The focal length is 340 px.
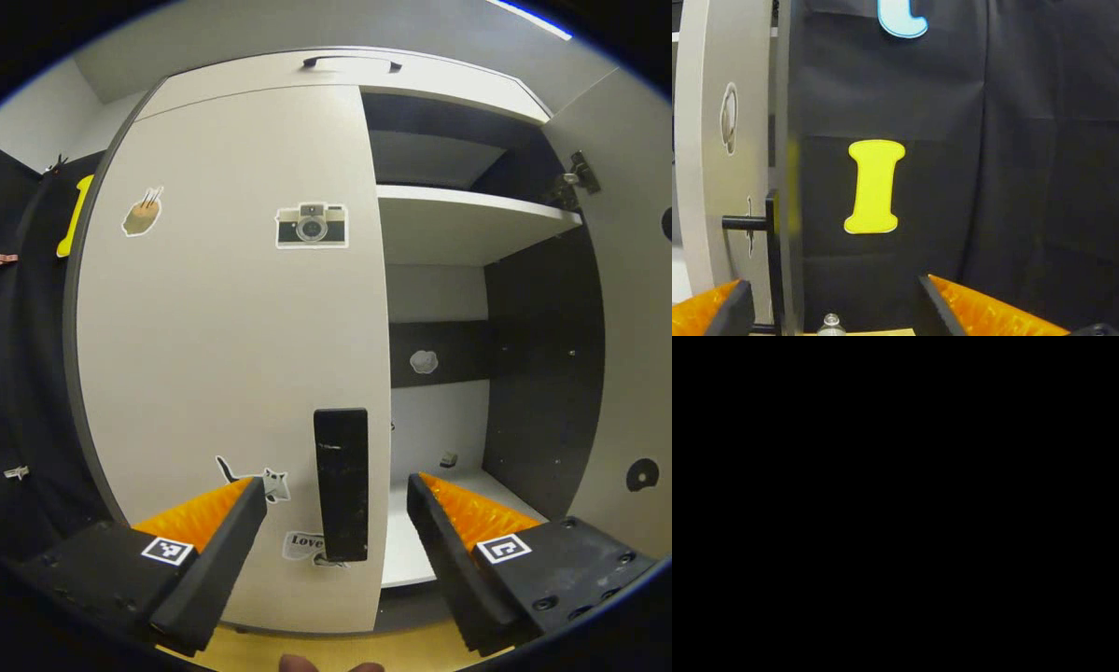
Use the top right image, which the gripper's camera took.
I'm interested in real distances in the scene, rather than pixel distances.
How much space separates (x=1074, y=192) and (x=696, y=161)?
2.931 feet

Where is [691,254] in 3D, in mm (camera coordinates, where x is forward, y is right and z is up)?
(150, -106, -57)

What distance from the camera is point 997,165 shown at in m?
1.05

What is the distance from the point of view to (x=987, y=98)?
108.2cm

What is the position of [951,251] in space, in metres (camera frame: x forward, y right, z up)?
(1.114, 0.201, -0.327)

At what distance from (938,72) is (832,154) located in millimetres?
433

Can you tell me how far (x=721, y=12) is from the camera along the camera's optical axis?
15.5cm

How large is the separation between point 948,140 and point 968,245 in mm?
431

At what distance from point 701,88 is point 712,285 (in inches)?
4.79

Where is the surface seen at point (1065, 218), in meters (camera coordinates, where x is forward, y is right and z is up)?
(0.835, 0.474, -0.166)

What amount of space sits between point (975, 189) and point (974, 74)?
16.93 inches

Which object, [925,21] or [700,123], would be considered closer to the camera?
[700,123]

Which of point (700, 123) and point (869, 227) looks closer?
point (700, 123)

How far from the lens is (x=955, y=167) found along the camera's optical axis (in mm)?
1067

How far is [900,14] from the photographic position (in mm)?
908

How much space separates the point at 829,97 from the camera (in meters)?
0.87

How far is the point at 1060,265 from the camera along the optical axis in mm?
831

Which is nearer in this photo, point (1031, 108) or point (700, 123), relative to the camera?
point (700, 123)

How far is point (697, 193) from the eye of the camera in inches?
5.75

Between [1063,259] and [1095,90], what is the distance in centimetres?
50.9

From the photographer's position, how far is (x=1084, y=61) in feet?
2.48
